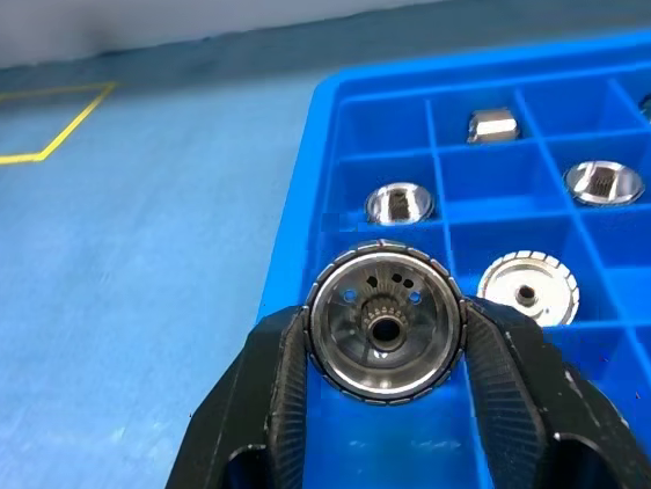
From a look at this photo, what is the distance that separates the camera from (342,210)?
0.765 ft

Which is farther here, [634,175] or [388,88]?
[388,88]

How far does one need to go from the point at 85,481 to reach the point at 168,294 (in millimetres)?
94

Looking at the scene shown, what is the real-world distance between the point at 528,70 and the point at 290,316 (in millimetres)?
235

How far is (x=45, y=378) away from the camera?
0.219 m

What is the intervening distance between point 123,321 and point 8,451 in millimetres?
71

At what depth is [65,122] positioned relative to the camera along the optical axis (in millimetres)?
441

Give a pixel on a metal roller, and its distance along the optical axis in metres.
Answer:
[385, 336], 0.107 metres

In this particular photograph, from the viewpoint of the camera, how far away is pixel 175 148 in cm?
36.0

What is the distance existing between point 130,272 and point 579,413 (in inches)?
9.78

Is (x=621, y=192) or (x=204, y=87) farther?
(x=204, y=87)

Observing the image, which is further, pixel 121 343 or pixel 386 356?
pixel 121 343

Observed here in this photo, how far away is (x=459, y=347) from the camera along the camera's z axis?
103mm

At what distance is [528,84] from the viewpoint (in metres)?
0.261

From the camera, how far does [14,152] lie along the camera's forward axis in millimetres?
415

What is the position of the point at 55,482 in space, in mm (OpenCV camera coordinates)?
(-107, 94, 180)

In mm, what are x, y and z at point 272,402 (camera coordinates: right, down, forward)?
(-8, 24, 69)

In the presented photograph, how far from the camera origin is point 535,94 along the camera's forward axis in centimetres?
26.2
